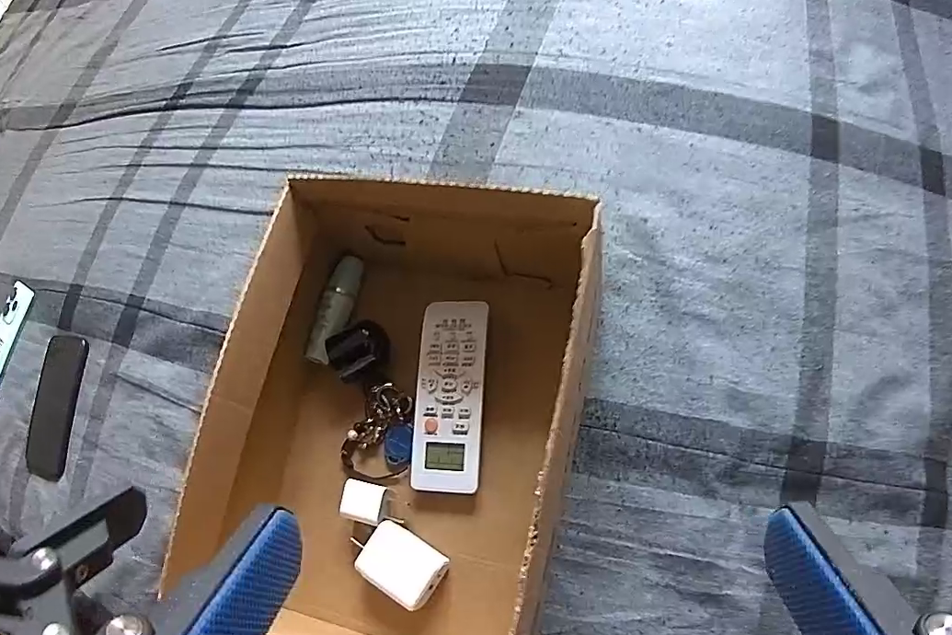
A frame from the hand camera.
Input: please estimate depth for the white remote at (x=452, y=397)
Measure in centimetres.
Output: approx. 38.3 cm
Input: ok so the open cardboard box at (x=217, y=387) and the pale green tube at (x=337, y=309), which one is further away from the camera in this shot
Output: the pale green tube
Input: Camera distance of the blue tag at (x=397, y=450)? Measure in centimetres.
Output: approx. 39.1 cm
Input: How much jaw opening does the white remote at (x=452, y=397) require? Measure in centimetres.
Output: approx. 4.8 cm
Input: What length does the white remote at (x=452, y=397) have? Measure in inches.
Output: approx. 5.3 in
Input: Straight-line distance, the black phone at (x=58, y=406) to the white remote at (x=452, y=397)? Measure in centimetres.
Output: approx. 44.8 cm
